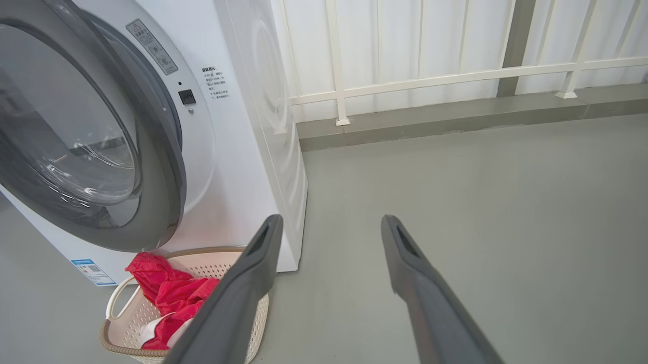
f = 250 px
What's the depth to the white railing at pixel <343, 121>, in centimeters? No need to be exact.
135 centimeters
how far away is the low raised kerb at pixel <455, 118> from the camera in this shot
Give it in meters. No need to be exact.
1.23 meters
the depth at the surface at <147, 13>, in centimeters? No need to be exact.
35 centimeters
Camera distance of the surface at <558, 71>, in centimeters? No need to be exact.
117 centimeters
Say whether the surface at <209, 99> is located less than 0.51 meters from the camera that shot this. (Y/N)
Y
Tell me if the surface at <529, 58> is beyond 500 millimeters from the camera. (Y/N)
Y
